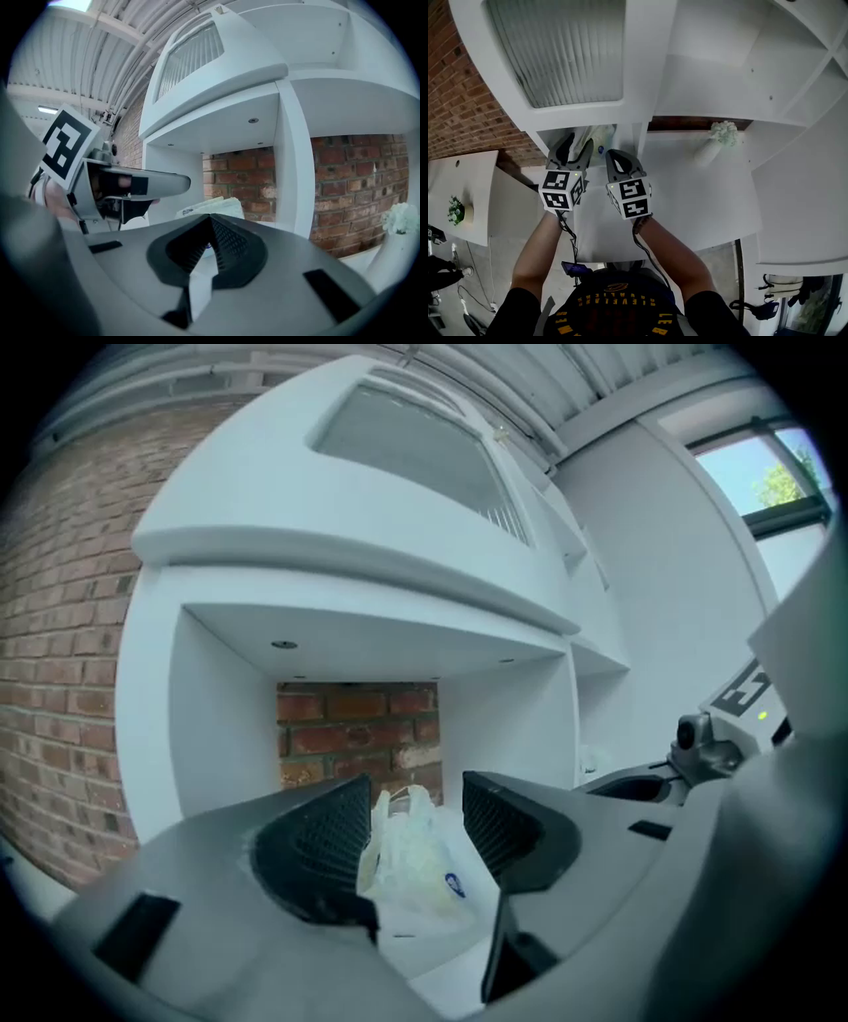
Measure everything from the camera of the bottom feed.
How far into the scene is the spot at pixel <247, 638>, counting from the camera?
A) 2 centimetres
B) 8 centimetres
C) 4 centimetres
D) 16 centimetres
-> B)
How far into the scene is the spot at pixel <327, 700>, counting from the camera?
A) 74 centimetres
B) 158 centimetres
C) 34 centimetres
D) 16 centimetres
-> C)
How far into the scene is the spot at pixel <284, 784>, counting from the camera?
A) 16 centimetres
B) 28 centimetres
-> B)
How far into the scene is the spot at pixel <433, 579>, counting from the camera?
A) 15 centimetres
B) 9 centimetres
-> B)
